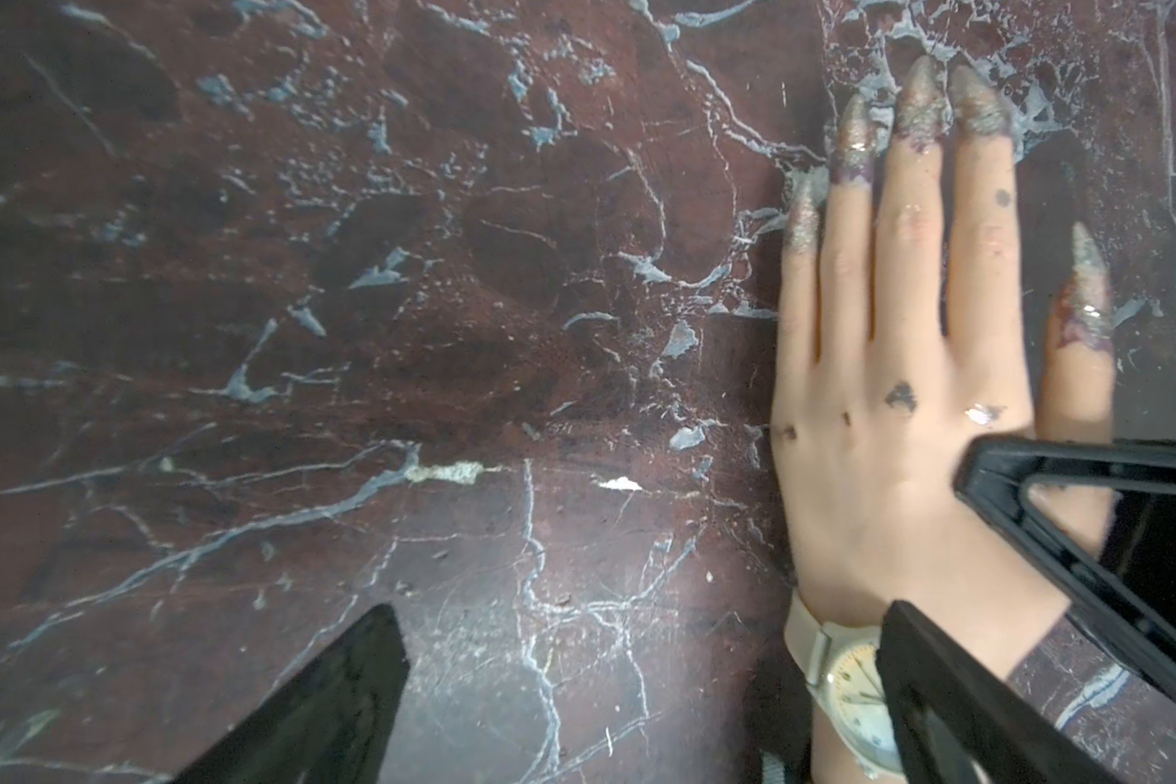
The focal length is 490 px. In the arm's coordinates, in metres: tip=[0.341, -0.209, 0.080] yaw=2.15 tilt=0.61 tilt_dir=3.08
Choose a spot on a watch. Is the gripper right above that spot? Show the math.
Watch: at (837, 652)
Going straight down, the gripper lands at: (561, 518)
Gap right in the image ≈ 0.075 m
Gap up in the image ≈ -0.036 m
Image right, in the arm's axes = (cos(yaw), sin(yaw)) = (cos(2.15), sin(2.15)) = (-0.547, 0.837)
Image up, in the arm's axes = (-sin(yaw), cos(yaw)) = (-0.837, -0.547)
Move = gap right × image right + gap up × image up = 0.075 × (-0.547, 0.837) + (-0.036) × (-0.837, -0.547) = (-0.011, 0.082) m
New position = tip + move = (0.341, -0.209) + (-0.011, 0.082) = (0.330, -0.127) m
Distance to move = √((-0.011)² + 0.082²) = 0.083 m
Lined up (within 0.02 m)? 0.083 ≥ 0.02, so no
